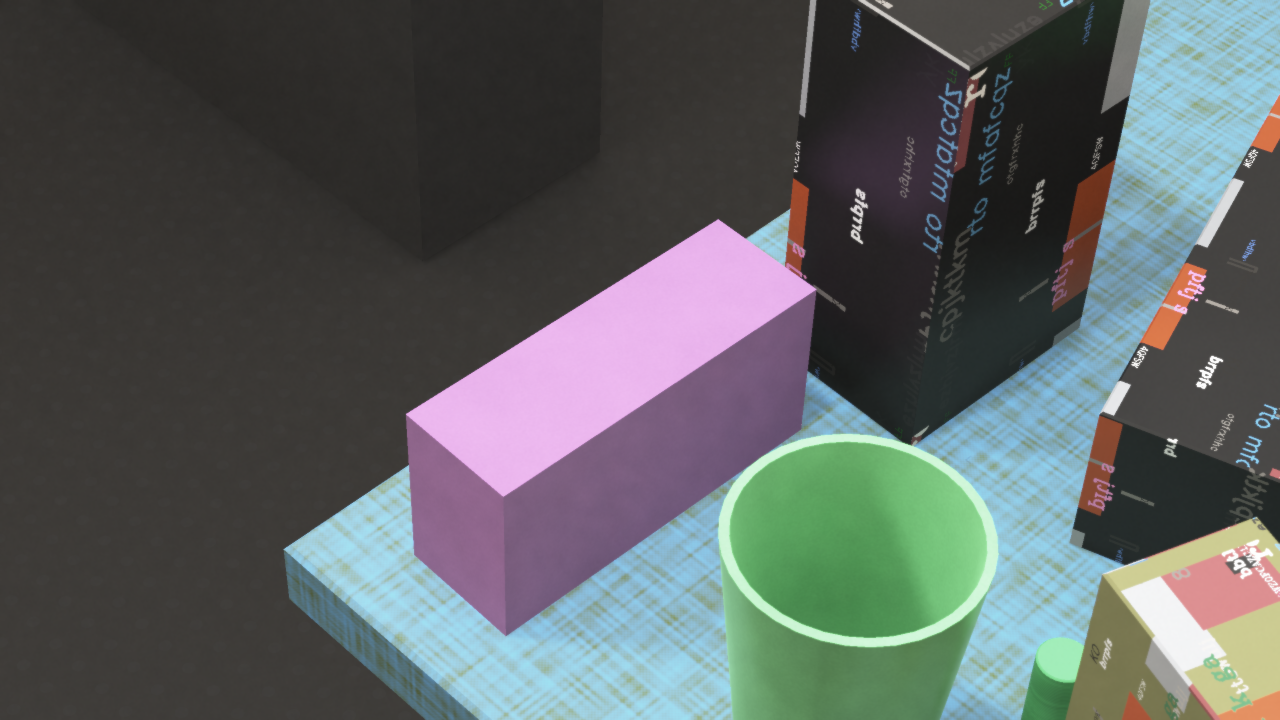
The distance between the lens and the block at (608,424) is 76.0 centimeters.
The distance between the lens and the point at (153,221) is 207.4 centimeters.
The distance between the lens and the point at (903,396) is 83.6 centimeters.
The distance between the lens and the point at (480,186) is 204.6 centimeters.
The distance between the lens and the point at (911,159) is 77.1 centimeters.
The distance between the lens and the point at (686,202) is 211.0 centimeters.
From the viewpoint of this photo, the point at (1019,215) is 80.7 centimeters away.
